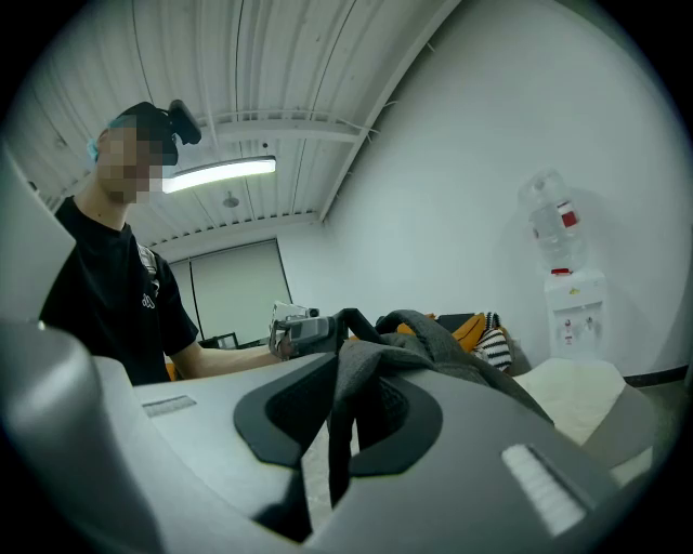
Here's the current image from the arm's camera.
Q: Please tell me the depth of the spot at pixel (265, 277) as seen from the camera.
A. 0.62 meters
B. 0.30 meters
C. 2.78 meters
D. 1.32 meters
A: C. 2.78 meters
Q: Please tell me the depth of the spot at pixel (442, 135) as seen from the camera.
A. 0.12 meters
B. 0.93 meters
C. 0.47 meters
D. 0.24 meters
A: B. 0.93 meters
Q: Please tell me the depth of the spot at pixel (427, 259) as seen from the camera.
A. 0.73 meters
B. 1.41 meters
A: B. 1.41 meters
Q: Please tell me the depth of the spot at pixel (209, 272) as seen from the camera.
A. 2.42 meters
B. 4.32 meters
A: A. 2.42 meters
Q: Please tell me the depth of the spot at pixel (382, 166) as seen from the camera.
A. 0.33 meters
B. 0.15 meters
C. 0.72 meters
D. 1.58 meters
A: D. 1.58 meters
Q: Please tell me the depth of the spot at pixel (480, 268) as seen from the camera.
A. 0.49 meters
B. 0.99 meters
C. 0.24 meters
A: B. 0.99 meters
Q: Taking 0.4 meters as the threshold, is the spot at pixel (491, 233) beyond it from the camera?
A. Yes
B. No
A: A. Yes
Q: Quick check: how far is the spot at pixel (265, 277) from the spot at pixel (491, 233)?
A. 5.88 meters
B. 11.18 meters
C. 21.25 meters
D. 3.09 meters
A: D. 3.09 meters
